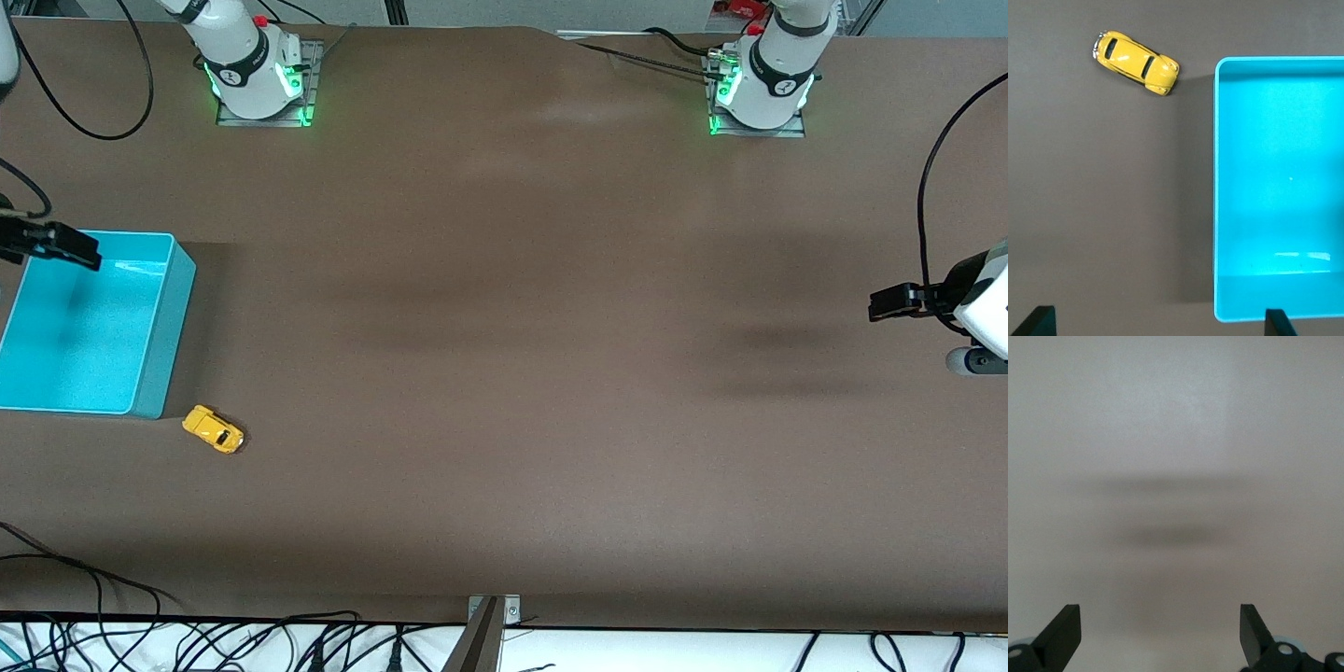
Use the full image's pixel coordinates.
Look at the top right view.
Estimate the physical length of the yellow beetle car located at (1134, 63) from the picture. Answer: 0.112 meters
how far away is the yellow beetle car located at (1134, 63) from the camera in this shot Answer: 0.441 meters
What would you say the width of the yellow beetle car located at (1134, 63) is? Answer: 0.043 meters
